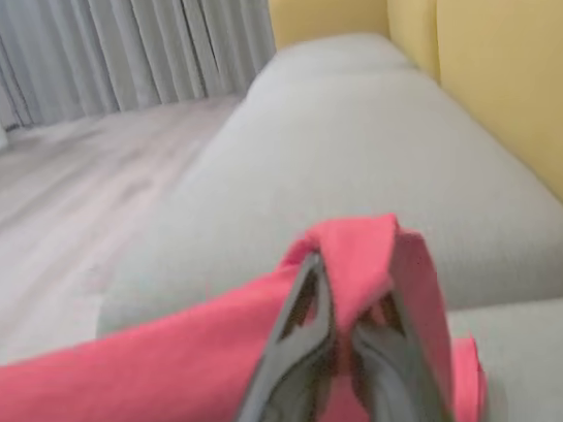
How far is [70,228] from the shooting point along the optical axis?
5.773ft

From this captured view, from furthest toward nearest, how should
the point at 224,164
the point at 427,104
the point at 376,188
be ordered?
the point at 427,104 > the point at 224,164 > the point at 376,188

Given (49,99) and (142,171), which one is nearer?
(142,171)

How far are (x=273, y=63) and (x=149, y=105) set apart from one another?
5.789ft

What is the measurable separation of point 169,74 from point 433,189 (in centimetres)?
325.2

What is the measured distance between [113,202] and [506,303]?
1.656m

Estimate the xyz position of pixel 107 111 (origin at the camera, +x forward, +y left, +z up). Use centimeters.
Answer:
(371.3, 119.6, 68.6)

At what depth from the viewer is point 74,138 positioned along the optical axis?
122.34 inches

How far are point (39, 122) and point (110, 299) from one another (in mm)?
3599

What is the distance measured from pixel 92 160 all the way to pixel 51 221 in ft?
2.469

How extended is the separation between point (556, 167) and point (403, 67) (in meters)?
0.970

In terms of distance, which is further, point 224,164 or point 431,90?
point 431,90

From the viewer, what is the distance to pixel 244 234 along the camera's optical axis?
23.63 inches

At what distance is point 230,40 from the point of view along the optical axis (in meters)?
3.476

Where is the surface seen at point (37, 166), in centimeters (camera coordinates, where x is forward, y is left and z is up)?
(264.2, 118.6, 21.5)

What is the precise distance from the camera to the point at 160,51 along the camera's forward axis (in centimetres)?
353.7

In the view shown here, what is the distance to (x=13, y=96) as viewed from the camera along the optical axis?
3.709m

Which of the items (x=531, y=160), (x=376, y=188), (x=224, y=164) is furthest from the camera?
(x=224, y=164)

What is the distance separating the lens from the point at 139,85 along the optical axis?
362.8cm

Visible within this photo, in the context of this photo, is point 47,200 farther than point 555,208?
Yes

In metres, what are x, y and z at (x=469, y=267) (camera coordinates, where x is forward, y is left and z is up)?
(0.500, -0.191, -0.058)

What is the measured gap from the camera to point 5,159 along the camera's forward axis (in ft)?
9.678

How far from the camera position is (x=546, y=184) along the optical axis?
2.193 ft
